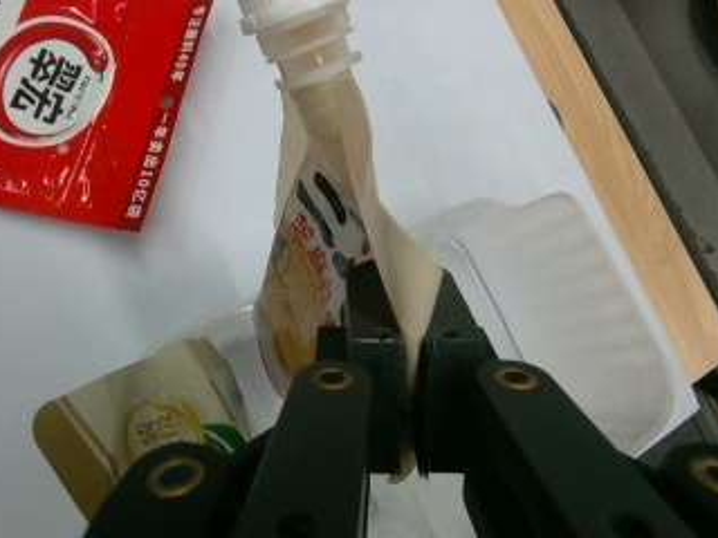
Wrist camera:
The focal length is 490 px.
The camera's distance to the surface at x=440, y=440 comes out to 3 inches.
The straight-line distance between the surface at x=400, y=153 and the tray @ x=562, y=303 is 6 inches.
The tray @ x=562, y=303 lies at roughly 11 inches from the camera.
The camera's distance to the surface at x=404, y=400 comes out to 3 inches.
